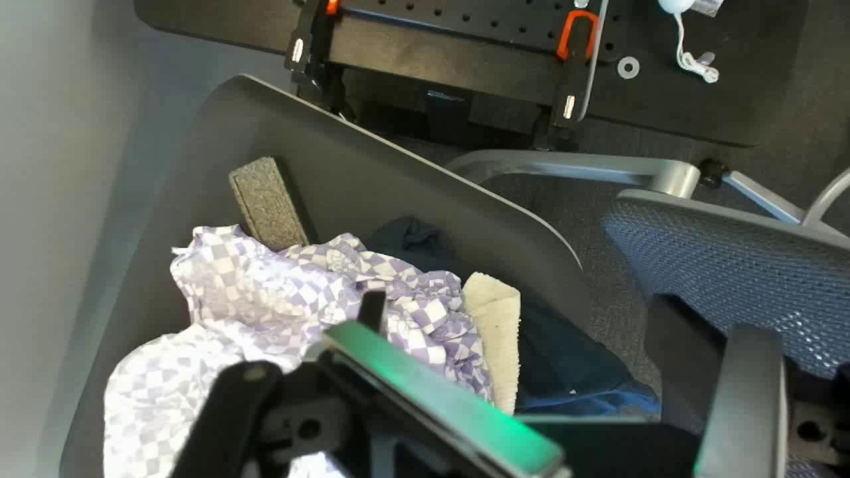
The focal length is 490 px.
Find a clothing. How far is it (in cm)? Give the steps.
Pixel: (267, 297)
Endpoints: (116, 367), (460, 288)
Span in the image = sqrt((460 - 116)^2 + (367 - 288)^2) = 353 px
Real span: about 34.2 cm
Distance = focal length * real span / span in the image = 490 * 34.2 / 353 = 47.5 cm
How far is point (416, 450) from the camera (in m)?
0.09
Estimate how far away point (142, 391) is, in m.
0.46
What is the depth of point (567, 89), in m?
0.40
